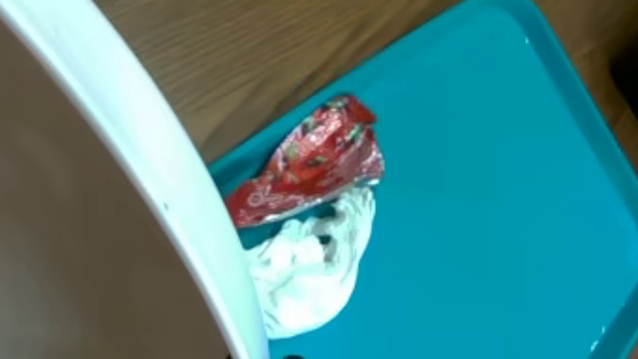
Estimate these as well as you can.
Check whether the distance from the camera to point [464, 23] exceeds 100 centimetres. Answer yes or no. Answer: no
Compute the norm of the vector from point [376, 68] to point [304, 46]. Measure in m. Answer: 0.05 metres
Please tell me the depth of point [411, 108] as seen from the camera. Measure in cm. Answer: 45 centimetres
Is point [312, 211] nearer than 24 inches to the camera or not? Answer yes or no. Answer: yes
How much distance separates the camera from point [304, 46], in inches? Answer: 16 inches
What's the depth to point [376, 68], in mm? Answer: 435 millimetres
